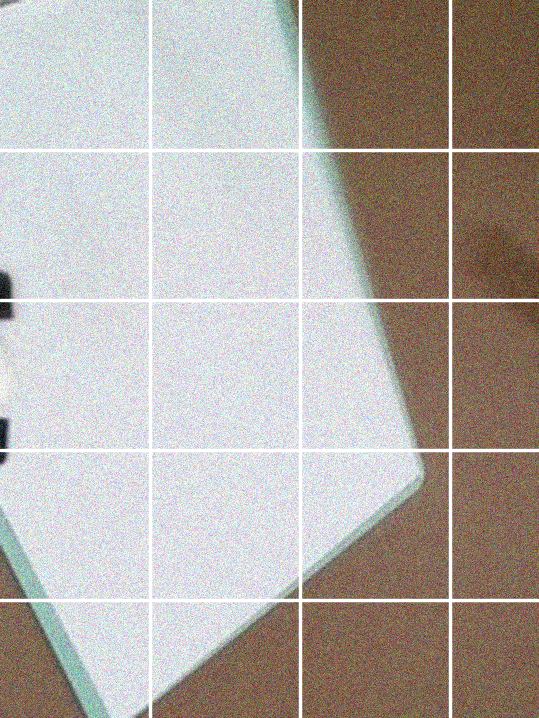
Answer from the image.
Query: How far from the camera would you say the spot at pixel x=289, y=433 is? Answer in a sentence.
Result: The spot at pixel x=289, y=433 sits 19.3 inches from the camera.
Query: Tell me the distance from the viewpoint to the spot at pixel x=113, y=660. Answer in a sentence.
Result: By my estimate, the spot at pixel x=113, y=660 is 17.1 inches from the camera.
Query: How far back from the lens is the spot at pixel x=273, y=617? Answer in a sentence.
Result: The camera's distance to the spot at pixel x=273, y=617 comes out to 19.4 inches.
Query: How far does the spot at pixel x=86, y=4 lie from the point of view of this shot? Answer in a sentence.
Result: The picture puts the spot at pixel x=86, y=4 at a depth of 16.1 inches.
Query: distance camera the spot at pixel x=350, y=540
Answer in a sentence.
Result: In camera coordinates, the spot at pixel x=350, y=540 has a depth of 20.5 inches.
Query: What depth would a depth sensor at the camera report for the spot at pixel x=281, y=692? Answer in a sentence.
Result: The spot at pixel x=281, y=692 lies at roughly 19.7 inches from the camera.
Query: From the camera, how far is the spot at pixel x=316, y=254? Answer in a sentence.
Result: The range from the camera to the spot at pixel x=316, y=254 is 19.4 inches.
